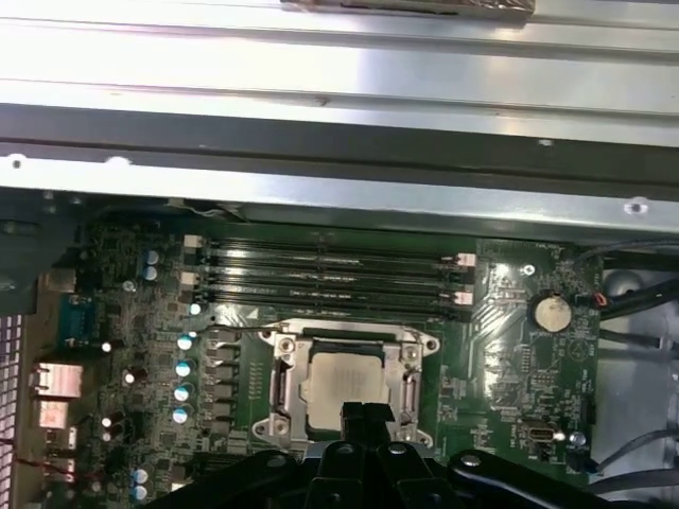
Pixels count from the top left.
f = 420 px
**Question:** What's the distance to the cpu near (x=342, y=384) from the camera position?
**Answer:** About 0.238 meters.

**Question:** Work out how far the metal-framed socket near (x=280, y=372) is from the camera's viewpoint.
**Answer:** About 0.243 meters.

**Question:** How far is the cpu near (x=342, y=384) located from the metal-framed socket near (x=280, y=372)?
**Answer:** About 0.036 meters.

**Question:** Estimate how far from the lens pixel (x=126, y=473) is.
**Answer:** About 0.247 meters.

